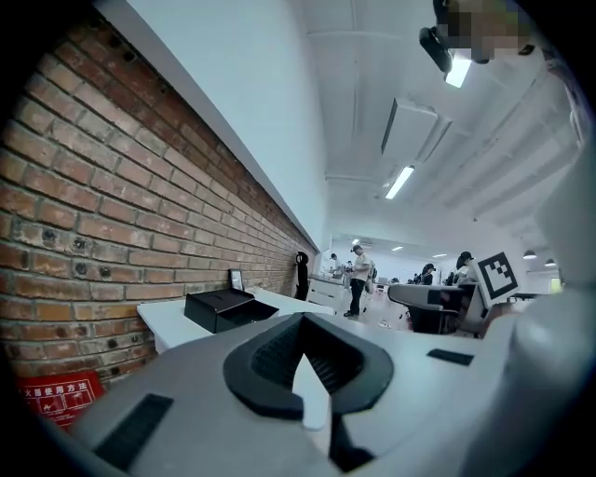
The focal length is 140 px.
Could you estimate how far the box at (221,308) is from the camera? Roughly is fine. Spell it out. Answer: thirty-eight centimetres
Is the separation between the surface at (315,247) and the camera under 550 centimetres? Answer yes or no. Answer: yes
